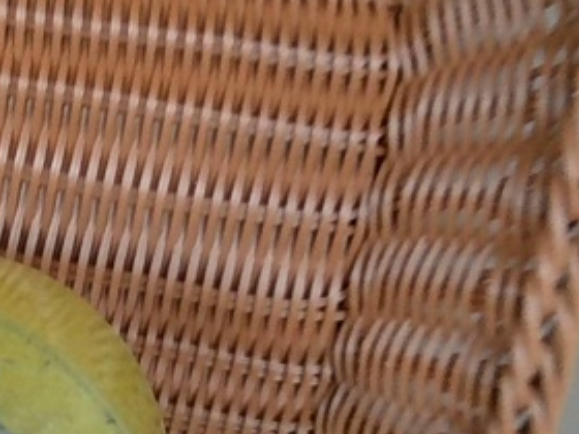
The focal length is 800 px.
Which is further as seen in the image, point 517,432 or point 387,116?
point 387,116

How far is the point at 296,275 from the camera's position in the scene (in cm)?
22.7

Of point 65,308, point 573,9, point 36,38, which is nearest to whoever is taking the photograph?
point 65,308

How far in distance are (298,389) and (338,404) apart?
0.042ft

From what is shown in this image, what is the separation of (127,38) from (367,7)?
66 mm

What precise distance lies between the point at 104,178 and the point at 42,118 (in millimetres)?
24

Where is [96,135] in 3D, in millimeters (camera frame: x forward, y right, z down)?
(217, -54, -23)

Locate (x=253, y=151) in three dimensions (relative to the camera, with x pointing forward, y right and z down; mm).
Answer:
(222, -10, -18)

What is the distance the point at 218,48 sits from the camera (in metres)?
0.218

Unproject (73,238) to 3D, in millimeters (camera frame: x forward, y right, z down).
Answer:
(218, -60, 6)

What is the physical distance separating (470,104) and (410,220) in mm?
33

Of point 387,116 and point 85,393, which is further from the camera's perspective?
point 387,116

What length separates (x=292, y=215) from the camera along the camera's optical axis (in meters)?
0.225

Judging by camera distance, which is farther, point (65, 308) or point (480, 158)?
point (480, 158)

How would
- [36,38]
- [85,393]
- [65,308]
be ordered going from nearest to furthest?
1. [85,393]
2. [65,308]
3. [36,38]

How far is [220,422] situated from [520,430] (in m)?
0.084

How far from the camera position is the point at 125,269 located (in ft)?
0.730

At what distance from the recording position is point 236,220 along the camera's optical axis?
0.223 metres

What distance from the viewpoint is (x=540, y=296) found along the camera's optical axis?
0.176m

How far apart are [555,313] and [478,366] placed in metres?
0.021

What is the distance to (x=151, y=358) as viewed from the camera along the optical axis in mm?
223

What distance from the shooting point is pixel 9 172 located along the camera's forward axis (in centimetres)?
21.5

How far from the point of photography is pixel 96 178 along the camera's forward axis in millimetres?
217
